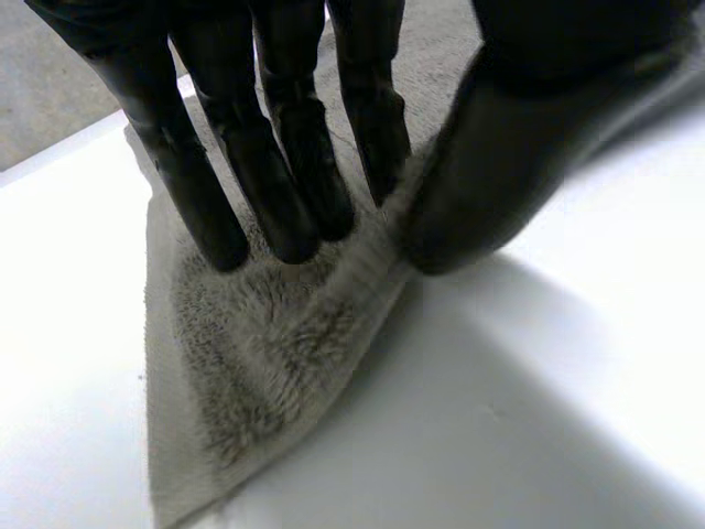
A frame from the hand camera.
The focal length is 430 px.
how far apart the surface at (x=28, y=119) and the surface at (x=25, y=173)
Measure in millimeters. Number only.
93
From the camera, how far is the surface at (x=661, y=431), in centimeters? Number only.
11.2
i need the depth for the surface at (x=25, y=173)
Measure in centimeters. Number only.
52.3
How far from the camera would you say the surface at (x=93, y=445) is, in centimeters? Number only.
17.2
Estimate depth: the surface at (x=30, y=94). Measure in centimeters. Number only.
55.2
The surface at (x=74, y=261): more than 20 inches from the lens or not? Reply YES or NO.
NO.
